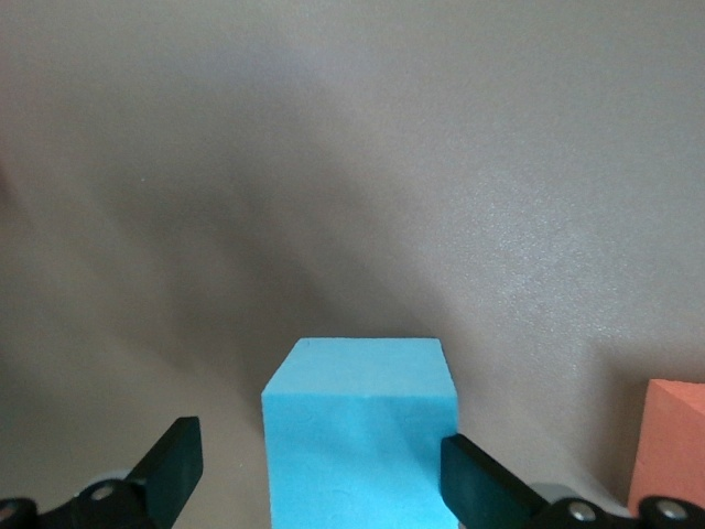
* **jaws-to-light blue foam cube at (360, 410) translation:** right by 12 millimeters / up by 22 millimeters / back by 37 millimeters
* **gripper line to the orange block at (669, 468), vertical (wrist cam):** down by 15 millimeters
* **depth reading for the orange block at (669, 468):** 158 millimeters
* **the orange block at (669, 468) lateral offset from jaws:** right by 128 millimeters
